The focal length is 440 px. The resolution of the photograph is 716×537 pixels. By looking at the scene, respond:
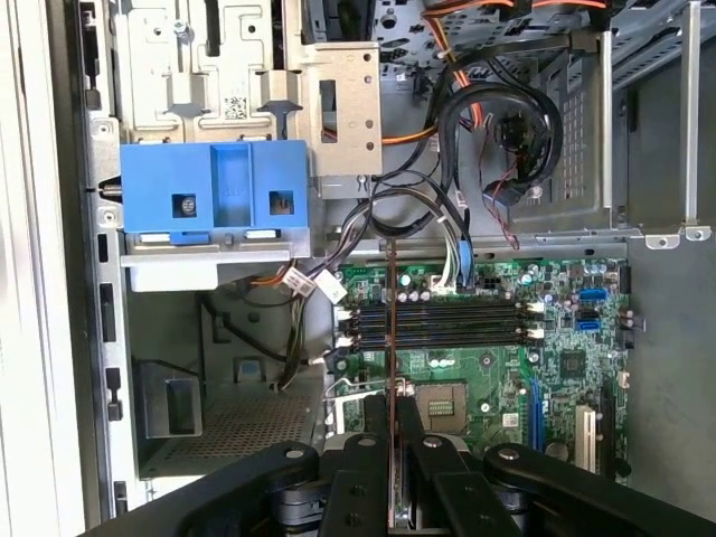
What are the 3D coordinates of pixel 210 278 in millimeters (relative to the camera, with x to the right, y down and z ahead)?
(-70, 2, 209)

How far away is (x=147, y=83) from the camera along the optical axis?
200mm

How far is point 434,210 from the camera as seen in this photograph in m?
0.30

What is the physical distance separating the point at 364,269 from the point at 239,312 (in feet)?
0.36

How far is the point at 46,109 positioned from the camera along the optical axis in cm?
18.7

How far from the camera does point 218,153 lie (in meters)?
0.20

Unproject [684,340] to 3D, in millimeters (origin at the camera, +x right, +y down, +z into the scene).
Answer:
(229, 48, 308)

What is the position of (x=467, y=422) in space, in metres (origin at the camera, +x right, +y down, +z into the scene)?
(0.090, 0.123, 0.364)

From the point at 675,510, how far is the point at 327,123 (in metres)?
0.18

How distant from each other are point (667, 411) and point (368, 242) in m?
0.26

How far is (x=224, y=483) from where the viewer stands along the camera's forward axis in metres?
0.10

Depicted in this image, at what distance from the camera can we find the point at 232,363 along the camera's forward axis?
36.7cm

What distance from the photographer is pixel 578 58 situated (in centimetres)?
24.7

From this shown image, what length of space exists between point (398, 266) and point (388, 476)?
257 millimetres

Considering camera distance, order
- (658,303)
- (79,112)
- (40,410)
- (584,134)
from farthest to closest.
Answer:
(40,410) > (658,303) > (584,134) > (79,112)

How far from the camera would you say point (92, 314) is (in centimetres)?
20.0

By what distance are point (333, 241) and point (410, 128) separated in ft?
0.37

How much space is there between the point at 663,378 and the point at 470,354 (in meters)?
0.14

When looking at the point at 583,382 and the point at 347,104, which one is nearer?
the point at 347,104

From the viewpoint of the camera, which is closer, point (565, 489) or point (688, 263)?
point (565, 489)

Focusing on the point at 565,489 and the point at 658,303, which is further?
the point at 658,303

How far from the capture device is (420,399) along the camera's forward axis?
0.36 m

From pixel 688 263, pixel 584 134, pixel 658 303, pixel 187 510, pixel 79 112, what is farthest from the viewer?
pixel 658 303
